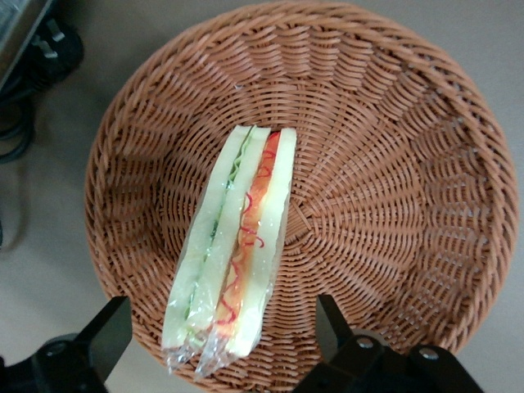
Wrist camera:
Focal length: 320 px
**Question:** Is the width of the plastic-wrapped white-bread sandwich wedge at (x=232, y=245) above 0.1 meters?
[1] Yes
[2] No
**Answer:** [2] No

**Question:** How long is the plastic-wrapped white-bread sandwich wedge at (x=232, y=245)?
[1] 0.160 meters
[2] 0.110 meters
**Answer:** [1] 0.160 meters

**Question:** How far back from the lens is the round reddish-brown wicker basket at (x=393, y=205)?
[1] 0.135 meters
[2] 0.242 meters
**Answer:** [2] 0.242 meters

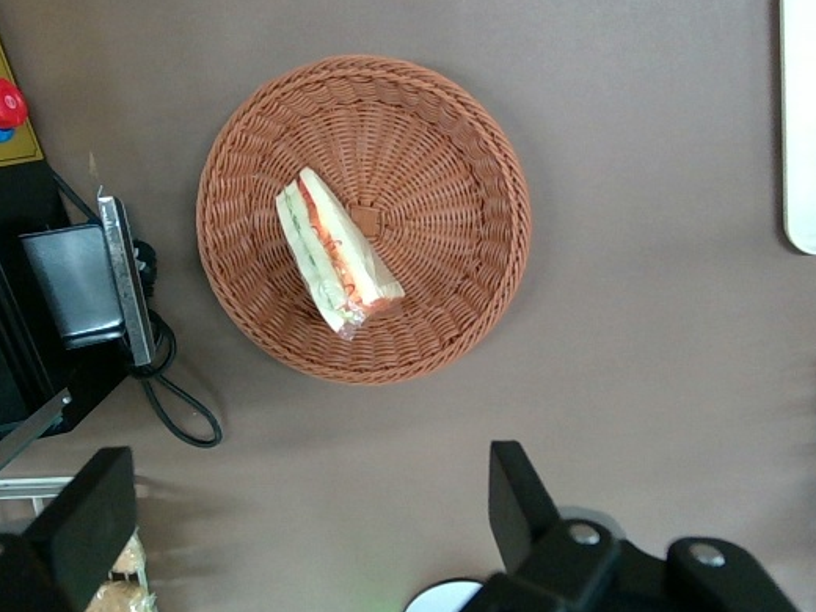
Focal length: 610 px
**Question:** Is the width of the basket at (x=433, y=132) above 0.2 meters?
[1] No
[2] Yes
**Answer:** [2] Yes

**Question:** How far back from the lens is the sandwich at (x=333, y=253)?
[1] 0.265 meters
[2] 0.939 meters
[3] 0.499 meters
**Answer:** [3] 0.499 meters

